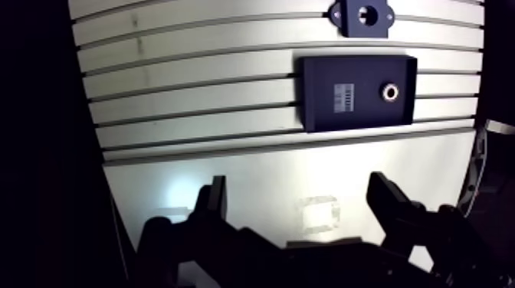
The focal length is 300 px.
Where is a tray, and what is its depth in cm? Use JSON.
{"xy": [321, 76], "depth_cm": 46.9}
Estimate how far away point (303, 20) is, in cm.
43.4
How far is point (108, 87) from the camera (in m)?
0.47
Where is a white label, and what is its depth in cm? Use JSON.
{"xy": [345, 98], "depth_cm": 48.5}
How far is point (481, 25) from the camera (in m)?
0.42
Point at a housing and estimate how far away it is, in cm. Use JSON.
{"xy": [366, 15], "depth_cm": 42.9}
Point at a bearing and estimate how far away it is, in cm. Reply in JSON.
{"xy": [389, 93], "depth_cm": 47.9}
